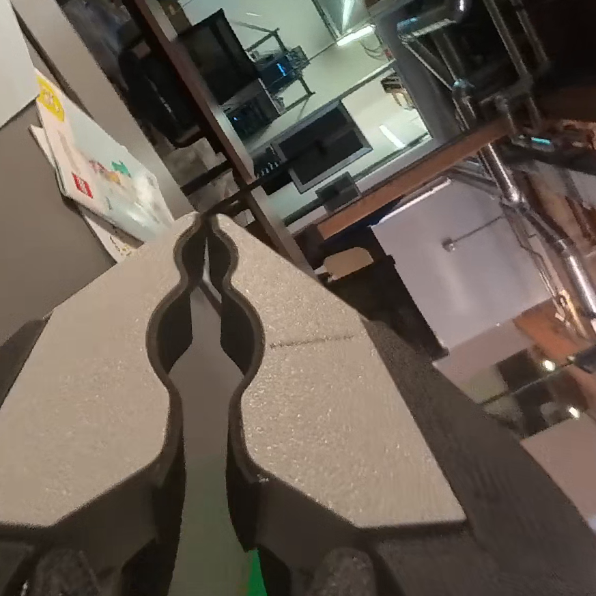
Work out how far point <186, 254> is from point <213, 369>.
a: 11 inches b: 1 inch c: 5 inches d: 3 inches
a: 11 inches
Point <213, 369> is how far from the camera?
a: 27 inches b: 8 inches c: 50 inches d: 15 inches
d: 15 inches
What depth does the camera see point <170, 362> at?
a: 4 inches b: 2 inches
a: 4 inches
In this picture, how far from the camera is point <186, 254>?
a: 2 inches b: 5 inches
b: 5 inches
What distance separates point <391, 280> from point <451, 458>?
a: 37 inches b: 345 inches c: 78 inches d: 164 inches
c: 78 inches
What depth does the camera see point <276, 469> at?
3 inches.
Is point <416, 384> farther from the camera than point <391, 280>, or is it the other way around?
a: point <391, 280> b: point <416, 384>
a: point <391, 280>
Please tell me the depth of point <451, 458> as seen from the camera.
a: 20 inches b: 6 inches c: 11 inches d: 3 inches
d: 3 inches
